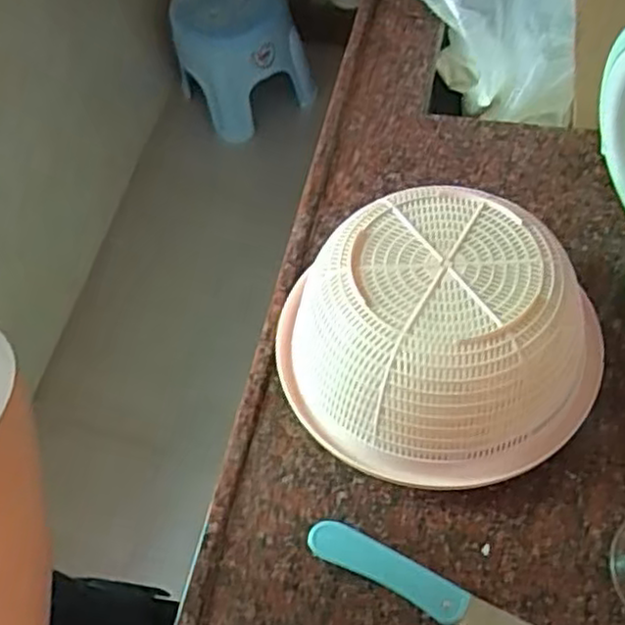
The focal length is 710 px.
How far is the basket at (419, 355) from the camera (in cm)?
42.9
